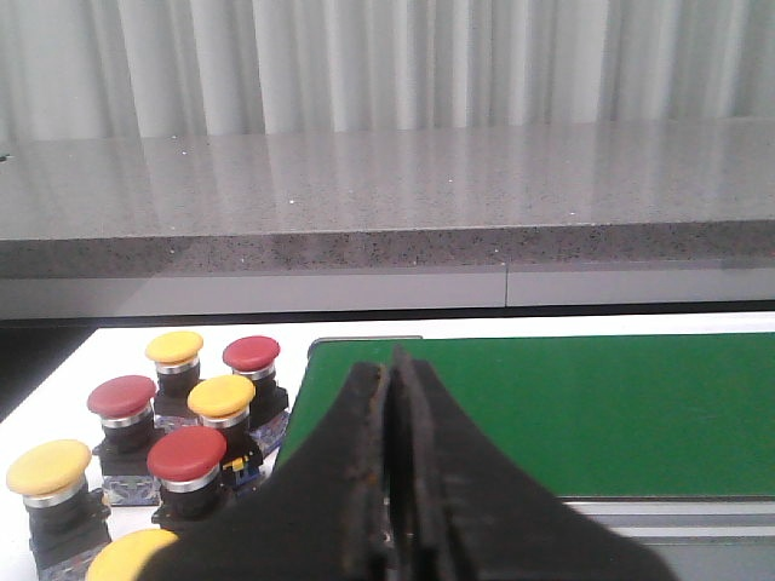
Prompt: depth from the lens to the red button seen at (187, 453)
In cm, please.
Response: approximately 30.1 centimeters

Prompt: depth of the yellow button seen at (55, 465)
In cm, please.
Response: approximately 29.7 centimeters

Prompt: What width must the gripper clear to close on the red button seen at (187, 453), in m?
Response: approximately 0.037 meters

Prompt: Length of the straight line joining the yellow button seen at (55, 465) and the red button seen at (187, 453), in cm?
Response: approximately 6.4 centimeters

